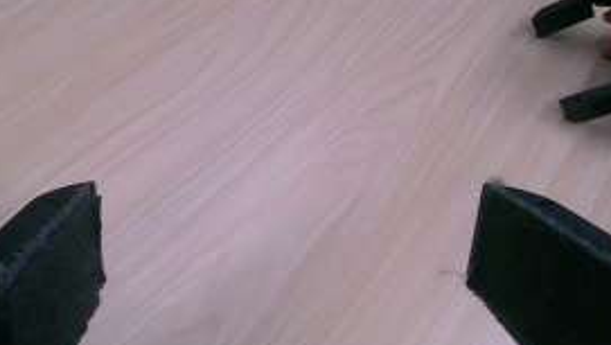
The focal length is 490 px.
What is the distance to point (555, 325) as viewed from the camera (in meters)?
0.082

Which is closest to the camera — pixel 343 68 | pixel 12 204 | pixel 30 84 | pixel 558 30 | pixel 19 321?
pixel 19 321

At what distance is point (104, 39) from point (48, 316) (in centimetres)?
33.0

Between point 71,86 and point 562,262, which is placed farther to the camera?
point 71,86

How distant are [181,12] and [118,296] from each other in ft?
0.775

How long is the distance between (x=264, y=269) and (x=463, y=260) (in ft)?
0.384

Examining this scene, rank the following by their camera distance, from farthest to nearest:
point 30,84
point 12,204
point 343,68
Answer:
point 343,68, point 30,84, point 12,204

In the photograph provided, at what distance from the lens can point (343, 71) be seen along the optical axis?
373 mm

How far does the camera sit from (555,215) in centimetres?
8.5

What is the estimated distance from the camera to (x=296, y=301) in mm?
267

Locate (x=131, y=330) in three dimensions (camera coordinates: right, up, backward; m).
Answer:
(-0.090, -0.082, -0.242)

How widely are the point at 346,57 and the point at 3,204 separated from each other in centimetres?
25.9

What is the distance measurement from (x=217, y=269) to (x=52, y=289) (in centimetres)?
20.0

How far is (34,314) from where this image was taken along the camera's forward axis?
66 millimetres

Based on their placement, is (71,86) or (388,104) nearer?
(71,86)

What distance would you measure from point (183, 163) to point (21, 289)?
247 mm

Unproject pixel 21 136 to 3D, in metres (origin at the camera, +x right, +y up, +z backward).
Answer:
(-0.183, 0.023, -0.295)

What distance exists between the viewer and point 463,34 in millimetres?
418

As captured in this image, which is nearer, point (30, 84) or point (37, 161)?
point (37, 161)

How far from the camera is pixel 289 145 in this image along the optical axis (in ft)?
1.067

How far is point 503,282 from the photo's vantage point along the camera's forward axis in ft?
0.308

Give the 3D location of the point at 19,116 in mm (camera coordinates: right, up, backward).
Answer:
(-190, 38, -303)

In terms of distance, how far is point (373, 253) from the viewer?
0.291 meters
